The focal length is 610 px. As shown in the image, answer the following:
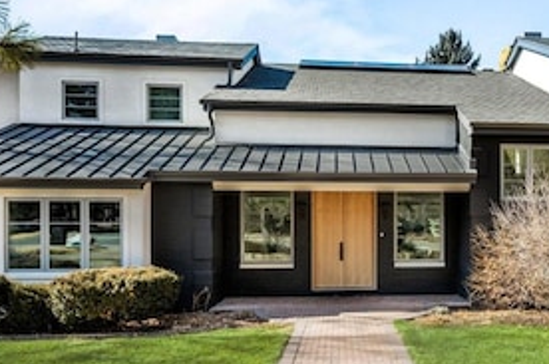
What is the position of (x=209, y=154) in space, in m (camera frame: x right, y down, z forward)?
(-1.38, -0.63, 15.01)

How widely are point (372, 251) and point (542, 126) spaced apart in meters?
5.19

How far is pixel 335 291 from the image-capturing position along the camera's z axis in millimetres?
15357

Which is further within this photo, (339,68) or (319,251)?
(339,68)

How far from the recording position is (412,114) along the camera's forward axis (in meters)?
15.3

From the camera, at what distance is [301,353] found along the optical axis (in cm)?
939

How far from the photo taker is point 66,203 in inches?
583

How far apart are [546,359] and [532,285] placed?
144 inches

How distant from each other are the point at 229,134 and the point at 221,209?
1910 millimetres

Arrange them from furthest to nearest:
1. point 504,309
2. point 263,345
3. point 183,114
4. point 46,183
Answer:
point 183,114
point 46,183
point 504,309
point 263,345

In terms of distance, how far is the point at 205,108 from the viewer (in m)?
16.3

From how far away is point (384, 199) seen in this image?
15243 millimetres

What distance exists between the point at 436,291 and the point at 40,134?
1065 cm

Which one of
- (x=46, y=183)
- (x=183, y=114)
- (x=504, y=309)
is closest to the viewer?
(x=504, y=309)

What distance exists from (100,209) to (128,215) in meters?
0.70

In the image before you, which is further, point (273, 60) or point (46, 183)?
point (273, 60)

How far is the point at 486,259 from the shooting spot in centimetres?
1223

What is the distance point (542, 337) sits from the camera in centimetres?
946

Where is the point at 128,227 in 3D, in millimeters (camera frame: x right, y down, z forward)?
(-3018, 1016, 14406)

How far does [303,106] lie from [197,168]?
3.12m

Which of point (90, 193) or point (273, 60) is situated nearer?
point (90, 193)

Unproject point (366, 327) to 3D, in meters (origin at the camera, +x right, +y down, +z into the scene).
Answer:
(1.73, 2.70, 11.25)

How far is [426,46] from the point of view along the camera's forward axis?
41.6 meters
